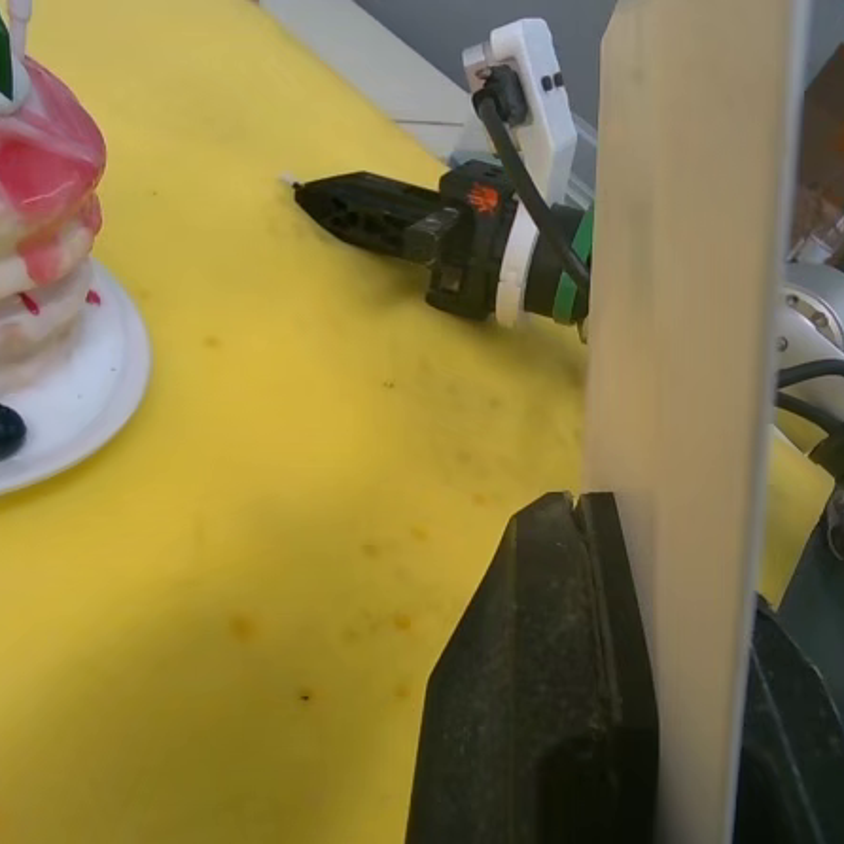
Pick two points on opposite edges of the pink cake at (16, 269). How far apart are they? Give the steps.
Real span: about 6.1 cm
Edge pixels: (16, 110), (16, 388)
Apparent span = 388 - 110 = 278 px
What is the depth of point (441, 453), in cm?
26.3
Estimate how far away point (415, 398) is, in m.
0.28
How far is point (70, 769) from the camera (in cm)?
13.6
